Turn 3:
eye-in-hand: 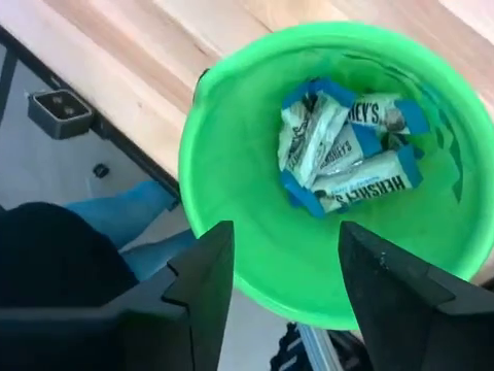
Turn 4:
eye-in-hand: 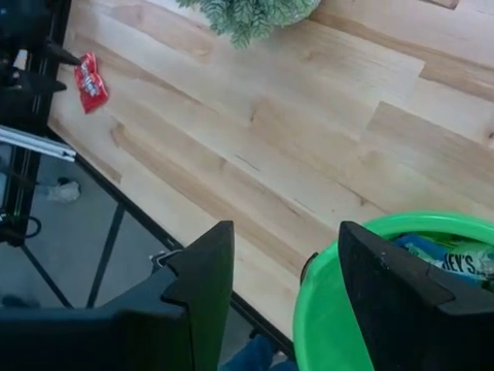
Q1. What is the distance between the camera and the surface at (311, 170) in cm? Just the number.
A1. 35.2

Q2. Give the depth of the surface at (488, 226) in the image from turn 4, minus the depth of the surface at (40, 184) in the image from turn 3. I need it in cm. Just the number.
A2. -171.9

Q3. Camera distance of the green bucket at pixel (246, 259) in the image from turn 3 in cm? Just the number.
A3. 22.6

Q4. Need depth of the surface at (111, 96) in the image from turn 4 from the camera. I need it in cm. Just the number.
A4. 53.2

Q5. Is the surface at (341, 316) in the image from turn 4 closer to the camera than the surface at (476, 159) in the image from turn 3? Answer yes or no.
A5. No.

